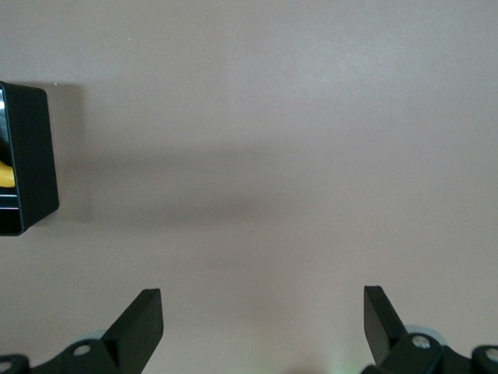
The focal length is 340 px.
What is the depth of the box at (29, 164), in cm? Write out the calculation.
True span: about 22.6 cm
Opposite edges: (29, 87), (29, 226)
Span in pixels = 226 - 87 = 139 px
Depth = focal length * true span / span in pixels = 340 * 22.6 / 139 = 55.3 cm
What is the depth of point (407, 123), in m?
0.598
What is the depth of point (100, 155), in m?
0.624
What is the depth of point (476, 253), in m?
0.640
